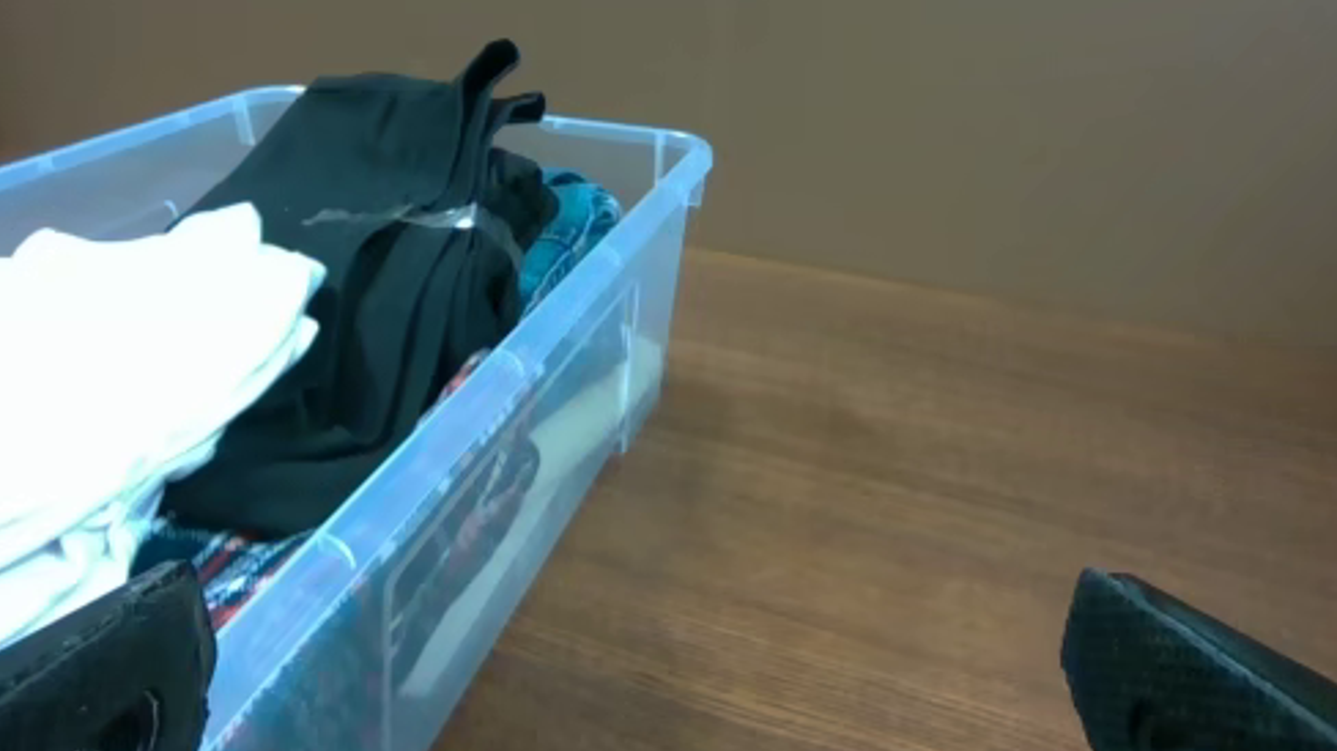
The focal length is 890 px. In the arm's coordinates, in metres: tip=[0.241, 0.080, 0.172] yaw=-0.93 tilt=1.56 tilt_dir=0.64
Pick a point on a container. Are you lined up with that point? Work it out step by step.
Container: at (294, 694)
Going straight down, the gripper lands: below the image
Gap right in the image ≈ -0.069 m
Gap up in the image ≈ 0.053 m
Image right, in the arm's axes = (cos(yaw), sin(yaw)) = (cos(-0.93), sin(-0.93)) = (0.598, -0.802)
Image up, in the arm's axes = (-sin(yaw), cos(yaw)) = (0.802, 0.598)
Move = gap right × image right + gap up × image up = -0.069 × (0.598, -0.802) + 0.053 × (0.802, 0.598) = (0.001, 0.087) m
New position = tip + move = (0.241, 0.080) + (0.001, 0.087) = (0.242, 0.167) m
Distance to move = √(0.001² + 0.087²) = 0.087 m
Lined up (within 0.02 m)? 0.087 ≥ 0.02, so no
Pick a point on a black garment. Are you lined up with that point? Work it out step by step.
Black garment: at (373, 154)
Going straight down, the gripper lands: below the image
Gap right in the image ≈ -0.137 m
Gap up in the image ≈ 0.339 m
Image right, in the arm's axes = (cos(yaw), sin(yaw)) = (cos(-0.93), sin(-0.93)) = (0.598, -0.802)
Image up, in the arm's axes = (-sin(yaw), cos(yaw)) = (0.802, 0.598)
Move = gap right × image right + gap up × image up = -0.137 × (0.598, -0.802) + 0.339 × (0.802, 0.598) = (0.190, 0.313) m
New position = tip + move = (0.241, 0.080) + (0.190, 0.313) = (0.431, 0.393) m
Distance to move = √(0.190² + 0.313²) = 0.366 m
Lined up (within 0.02 m)? 0.366 ≥ 0.02, so no
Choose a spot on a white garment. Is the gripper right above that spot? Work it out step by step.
White garment: at (1, 420)
Going straight down, the gripper lands: below the image
Gap right in the image ≈ -0.178 m
Gap up in the image ≈ 0.131 m
Image right, in the arm's axes = (cos(yaw), sin(yaw)) = (cos(-0.93), sin(-0.93)) = (0.598, -0.802)
Image up, in the arm's axes = (-sin(yaw), cos(yaw)) = (0.802, 0.598)
Move = gap right × image right + gap up × image up = -0.178 × (0.598, -0.802) + 0.131 × (0.802, 0.598) = (-0.001, 0.221) m
New position = tip + move = (0.241, 0.080) + (-0.001, 0.221) = (0.240, 0.301) m
Distance to move = √((-0.001)² + 0.221²) = 0.221 m
Lined up (within 0.02 m)? 0.221 ≥ 0.02, so no
